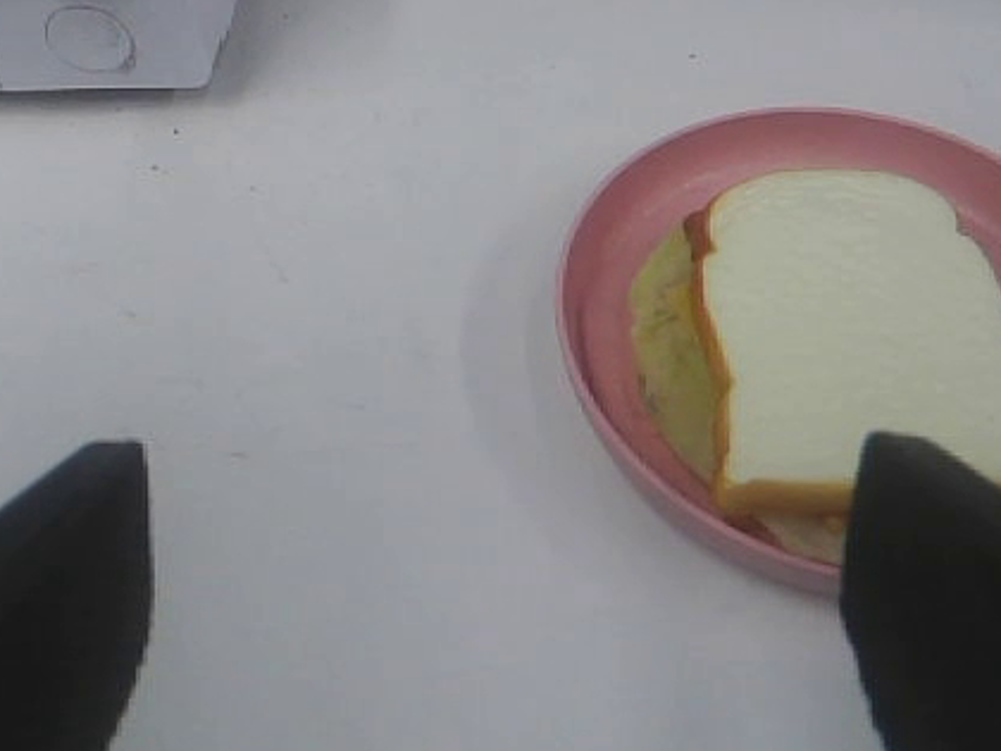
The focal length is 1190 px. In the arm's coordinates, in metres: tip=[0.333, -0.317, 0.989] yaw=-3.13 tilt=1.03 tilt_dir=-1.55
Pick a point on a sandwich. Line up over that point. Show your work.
Sandwich: pixel (856, 318)
Going straight down, the gripper lands: below the image
Error right in the image ≈ 0.122 m
Error up in the image ≈ 0.166 m
Image right, in the arm's axes = (cos(yaw), sin(yaw)) = (cos(-3.13), sin(-3.13)) = (-1.000, -0.012)
Image up, in the arm's axes = (-sin(yaw), cos(yaw)) = (0.012, -1.000)
Move = error right · image right + error up · image up = 0.122 · (-1.000, -0.012) + 0.166 · (0.012, -1.000) = (-0.120, -0.167) m
New position = tip + move = (0.333, -0.317) + (-0.120, -0.167) = (0.213, -0.484) m
Length of the move = √((-0.120)² + (-0.167)²) = 0.206 m
Lined up already (within 0.02 m)? 0.206 ≥ 0.02, so no
